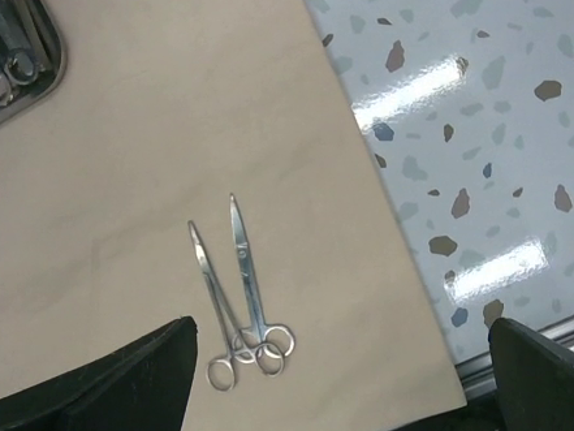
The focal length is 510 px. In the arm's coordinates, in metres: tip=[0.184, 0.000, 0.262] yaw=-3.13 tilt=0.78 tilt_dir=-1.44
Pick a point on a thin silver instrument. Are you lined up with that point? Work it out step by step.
Thin silver instrument: pixel (240, 352)
Going straight down, the gripper lands at: (385, 259)
Error right in the picture ≈ -0.118 m
Error up in the picture ≈ -0.077 m
Picture right, in the arm's axes = (cos(yaw), sin(yaw)) = (cos(-3.13), sin(-3.13)) = (-1.000, -0.012)
Picture up, in the arm's axes = (-sin(yaw), cos(yaw)) = (0.012, -1.000)
Move = error right × picture right + error up × picture up = -0.118 × (-1.000, -0.012) + (-0.077) × (0.012, -1.000) = (0.117, 0.078) m
Target = tip + move = (0.184, 0.000) + (0.117, 0.078) = (0.301, 0.078) m
Distance to move = √(0.117² + 0.078²) = 0.141 m
Lined up (within 0.02 m)? 0.141 ≥ 0.02, so no
